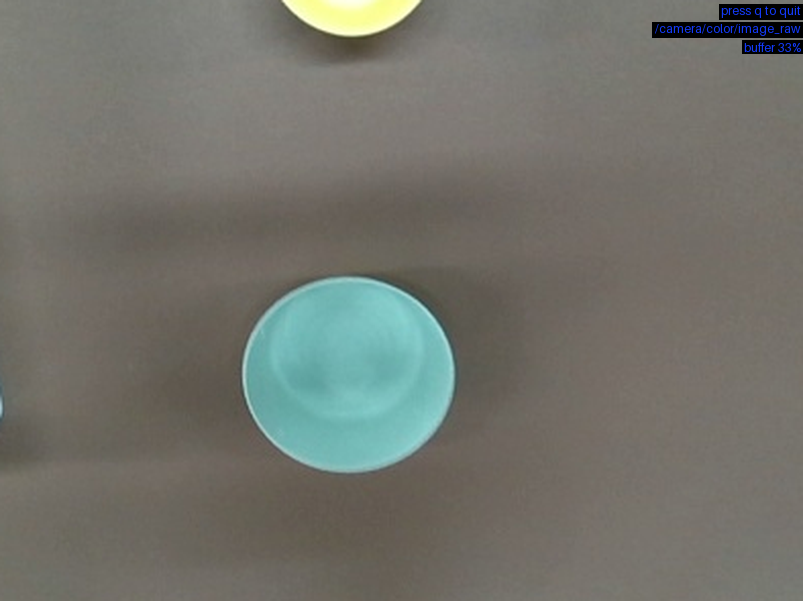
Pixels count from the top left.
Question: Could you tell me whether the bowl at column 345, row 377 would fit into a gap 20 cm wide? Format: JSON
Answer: {"result": true}

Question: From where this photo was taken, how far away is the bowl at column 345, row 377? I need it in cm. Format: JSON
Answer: {"result_cm": 50}

